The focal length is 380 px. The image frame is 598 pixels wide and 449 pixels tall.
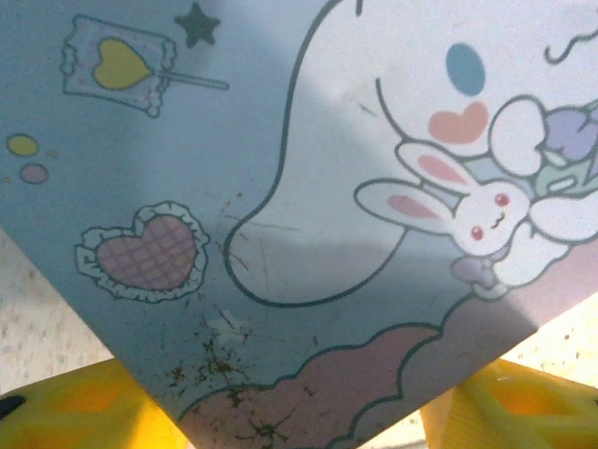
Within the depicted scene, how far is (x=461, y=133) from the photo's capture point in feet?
0.18

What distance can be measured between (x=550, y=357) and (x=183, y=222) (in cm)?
16.3

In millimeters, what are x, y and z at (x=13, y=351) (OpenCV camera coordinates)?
(-105, 47, 137)

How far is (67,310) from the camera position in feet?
0.45

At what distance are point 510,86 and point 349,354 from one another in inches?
1.92

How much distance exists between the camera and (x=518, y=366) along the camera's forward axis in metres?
0.07

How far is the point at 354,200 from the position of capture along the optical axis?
0.06 m

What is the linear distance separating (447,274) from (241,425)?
0.143 ft

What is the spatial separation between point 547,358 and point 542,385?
0.10m

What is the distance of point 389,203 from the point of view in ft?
0.19

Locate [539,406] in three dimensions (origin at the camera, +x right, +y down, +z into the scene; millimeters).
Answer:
(44, 33, 67)

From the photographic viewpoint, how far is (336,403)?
0.210 feet

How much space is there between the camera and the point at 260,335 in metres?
0.06

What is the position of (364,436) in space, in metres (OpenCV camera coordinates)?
(0.012, 0.038, 0.066)

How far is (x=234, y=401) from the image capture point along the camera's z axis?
0.06 meters

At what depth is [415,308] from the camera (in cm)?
6.1

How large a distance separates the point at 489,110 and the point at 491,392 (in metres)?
0.05
